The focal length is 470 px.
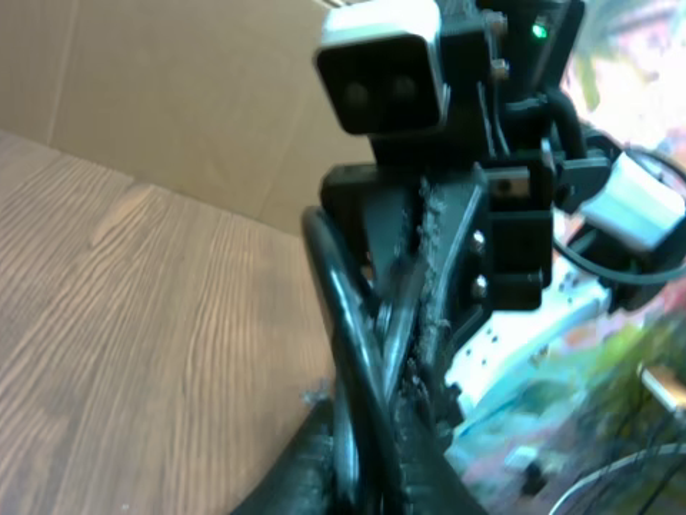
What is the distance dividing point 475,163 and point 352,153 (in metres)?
0.723

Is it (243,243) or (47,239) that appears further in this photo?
(243,243)

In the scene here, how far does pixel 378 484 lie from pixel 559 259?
46.3cm

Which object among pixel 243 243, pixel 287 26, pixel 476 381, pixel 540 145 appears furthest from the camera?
pixel 243 243

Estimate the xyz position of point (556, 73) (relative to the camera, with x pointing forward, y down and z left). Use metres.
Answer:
(0.249, -0.101, -0.118)

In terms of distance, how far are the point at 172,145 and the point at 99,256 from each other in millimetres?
286

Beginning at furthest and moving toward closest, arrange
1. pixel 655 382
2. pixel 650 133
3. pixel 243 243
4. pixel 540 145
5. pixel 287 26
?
pixel 655 382, pixel 650 133, pixel 243 243, pixel 287 26, pixel 540 145

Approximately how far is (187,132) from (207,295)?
0.329 m

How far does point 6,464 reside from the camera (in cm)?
39.5

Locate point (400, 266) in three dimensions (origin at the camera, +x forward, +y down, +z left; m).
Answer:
(0.161, 0.003, -0.020)

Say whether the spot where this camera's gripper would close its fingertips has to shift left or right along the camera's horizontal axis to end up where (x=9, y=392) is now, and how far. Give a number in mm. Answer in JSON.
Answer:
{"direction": "left", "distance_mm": 314}

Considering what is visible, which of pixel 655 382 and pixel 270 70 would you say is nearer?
pixel 270 70

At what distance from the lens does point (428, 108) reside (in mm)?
171

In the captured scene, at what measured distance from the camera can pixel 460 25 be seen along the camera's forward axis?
154mm

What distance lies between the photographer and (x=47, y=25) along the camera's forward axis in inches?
29.40

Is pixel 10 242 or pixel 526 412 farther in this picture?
pixel 526 412

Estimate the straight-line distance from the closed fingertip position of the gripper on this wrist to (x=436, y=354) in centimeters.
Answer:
5.5

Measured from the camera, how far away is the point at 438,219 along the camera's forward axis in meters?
0.169

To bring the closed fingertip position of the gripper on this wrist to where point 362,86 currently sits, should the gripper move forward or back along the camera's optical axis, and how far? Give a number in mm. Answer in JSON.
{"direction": "forward", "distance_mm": 75}

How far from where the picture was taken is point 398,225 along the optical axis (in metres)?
0.175

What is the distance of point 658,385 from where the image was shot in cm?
126.5

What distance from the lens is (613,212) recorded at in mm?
371

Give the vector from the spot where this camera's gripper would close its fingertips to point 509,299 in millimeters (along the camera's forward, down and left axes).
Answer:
(108, -15, -70)

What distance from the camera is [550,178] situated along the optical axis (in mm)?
184

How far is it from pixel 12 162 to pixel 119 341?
407 millimetres

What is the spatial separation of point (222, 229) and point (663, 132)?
958 mm

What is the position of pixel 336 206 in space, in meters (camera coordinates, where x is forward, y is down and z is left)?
(0.209, -0.023, 0.003)
